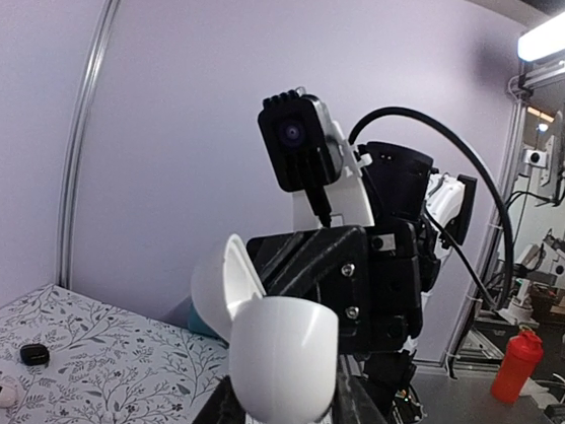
The distance between the camera and the spot at (36, 23) comes out to 48.7 cm.
The distance between the camera and the spot at (265, 267) comes out to 14.9 cm.
The distance between the camera and the spot at (165, 186) comes out to 75.0 cm.
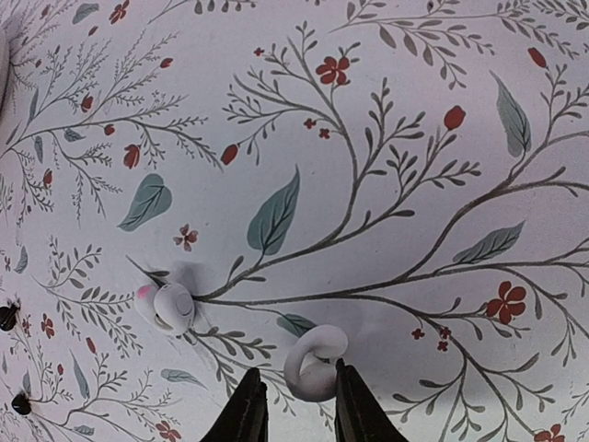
The distance between the camera and the spot at (210, 226) comes out to 11.9 cm.
The distance between the camera and the spot at (361, 109) comes out to 10.6 cm.
The distance between the camera and the spot at (546, 374) comes out to 8.5 cm.
